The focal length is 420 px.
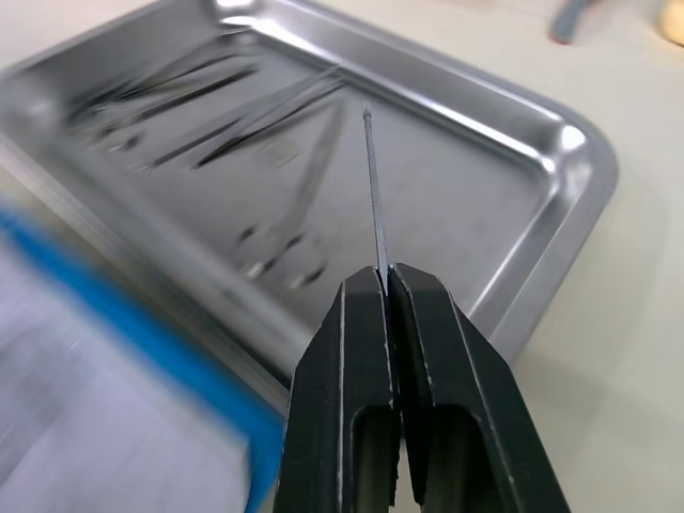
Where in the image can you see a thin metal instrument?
(372, 184)

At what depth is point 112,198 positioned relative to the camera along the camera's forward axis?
8.07 inches

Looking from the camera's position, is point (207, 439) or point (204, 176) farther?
point (204, 176)

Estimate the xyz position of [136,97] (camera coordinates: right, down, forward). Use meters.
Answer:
(-0.127, -0.094, 0.256)

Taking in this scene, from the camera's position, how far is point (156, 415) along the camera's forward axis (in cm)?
13.8

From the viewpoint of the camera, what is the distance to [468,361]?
62 mm

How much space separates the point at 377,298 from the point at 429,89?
0.696 ft

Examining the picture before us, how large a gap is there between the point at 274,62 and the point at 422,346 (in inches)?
10.76

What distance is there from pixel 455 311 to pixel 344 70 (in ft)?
0.809

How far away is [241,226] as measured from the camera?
0.201m

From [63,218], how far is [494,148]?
0.225 m

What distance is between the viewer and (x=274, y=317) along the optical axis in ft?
0.566

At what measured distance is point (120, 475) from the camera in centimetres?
12.9

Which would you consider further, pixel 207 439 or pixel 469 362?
pixel 207 439

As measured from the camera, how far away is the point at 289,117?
0.833 ft

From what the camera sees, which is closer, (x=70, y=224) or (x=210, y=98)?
(x=70, y=224)

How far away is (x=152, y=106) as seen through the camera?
0.252 m

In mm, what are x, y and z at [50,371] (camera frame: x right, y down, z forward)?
(-104, 44, 147)
